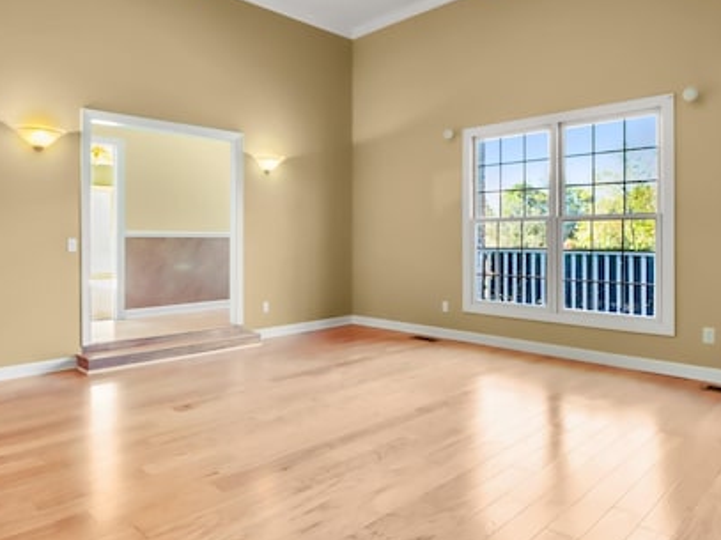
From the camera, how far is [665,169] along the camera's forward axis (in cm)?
441

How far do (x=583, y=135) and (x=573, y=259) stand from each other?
3.84 feet

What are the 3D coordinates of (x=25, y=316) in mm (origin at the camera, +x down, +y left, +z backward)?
(379, 2792, -4292)

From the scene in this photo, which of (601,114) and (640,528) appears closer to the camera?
(640,528)

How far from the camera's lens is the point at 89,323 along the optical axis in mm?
4664

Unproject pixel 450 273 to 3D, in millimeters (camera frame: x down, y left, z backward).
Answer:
(31, -1007, -5959)

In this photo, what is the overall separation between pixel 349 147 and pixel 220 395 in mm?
4074

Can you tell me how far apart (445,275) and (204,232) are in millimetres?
3974

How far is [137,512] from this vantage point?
2.19 metres

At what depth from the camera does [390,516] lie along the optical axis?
2.21 m

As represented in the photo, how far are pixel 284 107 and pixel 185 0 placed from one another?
5.02ft

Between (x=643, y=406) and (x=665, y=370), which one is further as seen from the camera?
(x=665, y=370)

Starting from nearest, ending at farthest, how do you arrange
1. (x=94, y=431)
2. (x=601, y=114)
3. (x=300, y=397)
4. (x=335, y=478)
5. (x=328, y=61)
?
(x=335, y=478) → (x=94, y=431) → (x=300, y=397) → (x=601, y=114) → (x=328, y=61)

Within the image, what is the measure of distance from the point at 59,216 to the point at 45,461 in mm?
2467

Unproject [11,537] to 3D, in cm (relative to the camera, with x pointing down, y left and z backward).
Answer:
(102, 133, -200)

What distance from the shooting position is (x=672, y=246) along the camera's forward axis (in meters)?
4.40

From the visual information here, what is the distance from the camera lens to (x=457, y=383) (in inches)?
165

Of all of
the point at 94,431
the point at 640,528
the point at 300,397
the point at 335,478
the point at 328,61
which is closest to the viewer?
the point at 640,528

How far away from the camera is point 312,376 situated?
173 inches

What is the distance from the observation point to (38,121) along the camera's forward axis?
425 centimetres

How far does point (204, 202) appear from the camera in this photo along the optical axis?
26.4ft

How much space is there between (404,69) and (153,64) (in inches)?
114
